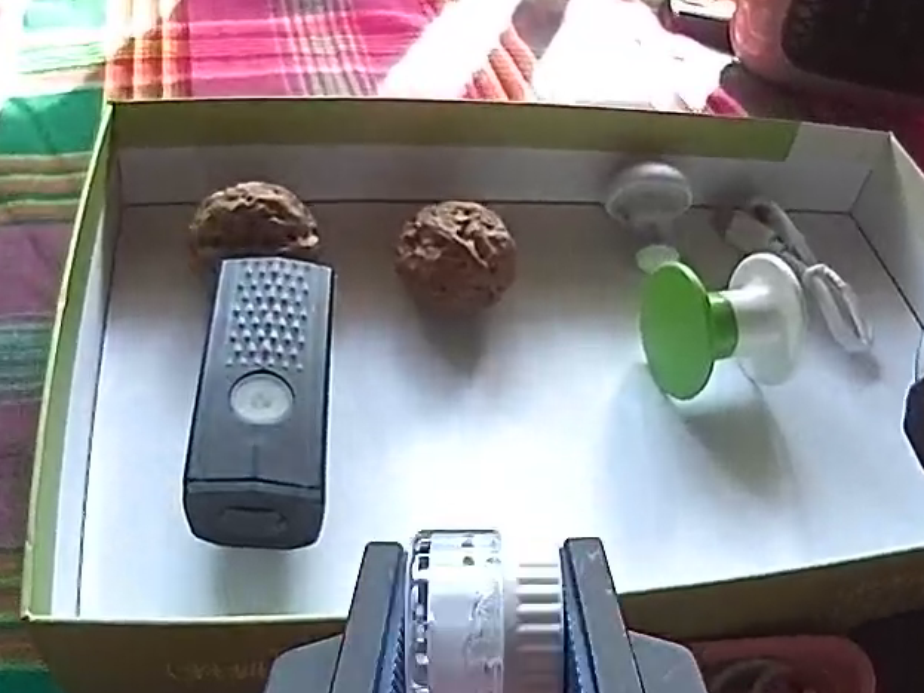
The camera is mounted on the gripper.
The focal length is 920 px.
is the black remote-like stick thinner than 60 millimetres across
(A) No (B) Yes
B
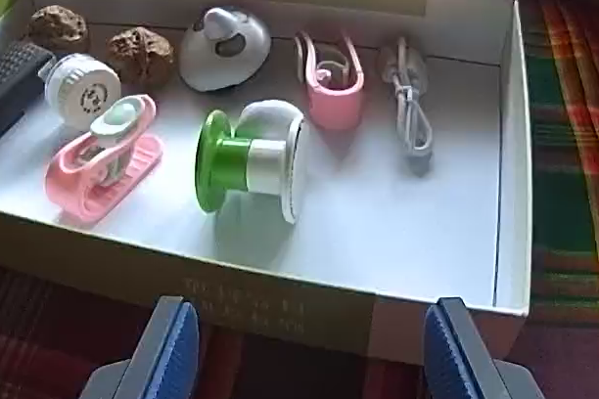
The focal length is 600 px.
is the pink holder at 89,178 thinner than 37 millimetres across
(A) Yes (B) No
A
